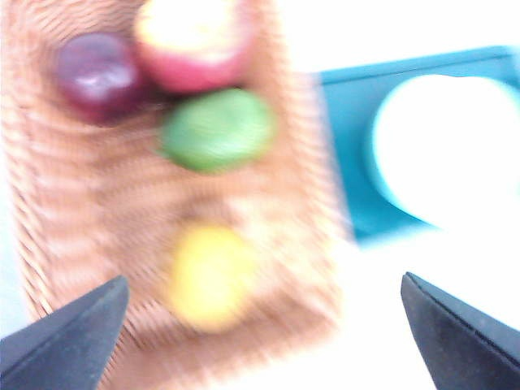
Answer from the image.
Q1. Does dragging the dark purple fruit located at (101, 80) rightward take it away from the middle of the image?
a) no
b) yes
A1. a) no

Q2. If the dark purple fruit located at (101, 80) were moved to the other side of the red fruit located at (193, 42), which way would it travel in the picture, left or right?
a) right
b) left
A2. a) right

